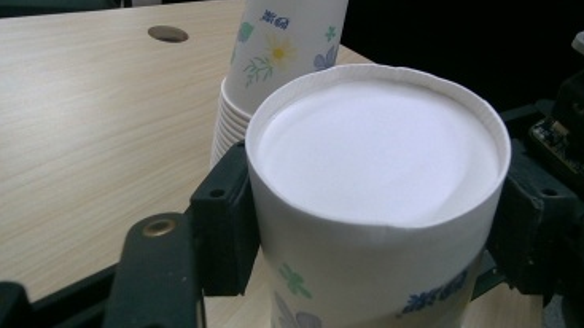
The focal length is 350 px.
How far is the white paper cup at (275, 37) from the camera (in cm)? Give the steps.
Real span ≈ 5.8 cm
Opposite edges: (238, 28), (337, 54)
Span in pixels = √((337 − 238)² + (54 − 28)²) = 102 px
Distance from the camera = focal length × real span ÷ span in pixels = 350 × 5.8 ÷ 102 = 19.9 cm
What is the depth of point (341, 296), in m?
0.069
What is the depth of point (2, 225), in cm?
21.1
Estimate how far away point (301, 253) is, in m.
0.068
